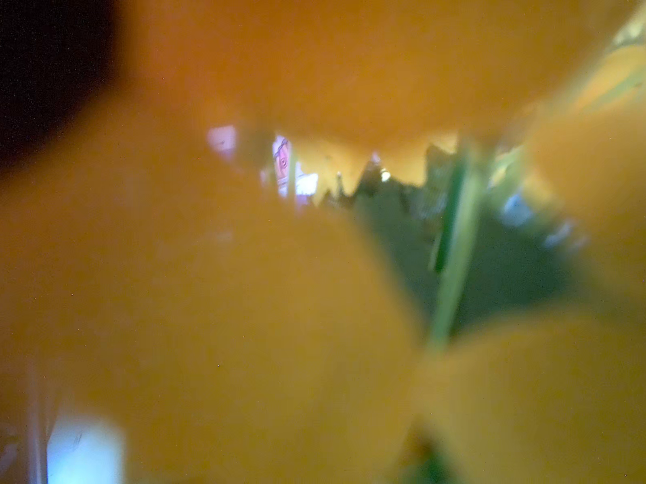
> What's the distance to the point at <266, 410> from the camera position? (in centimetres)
around 7.9cm
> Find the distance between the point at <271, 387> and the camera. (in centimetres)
around 9.1cm
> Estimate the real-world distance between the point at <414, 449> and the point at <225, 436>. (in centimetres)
around 5.7cm
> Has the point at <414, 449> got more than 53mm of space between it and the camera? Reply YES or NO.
YES
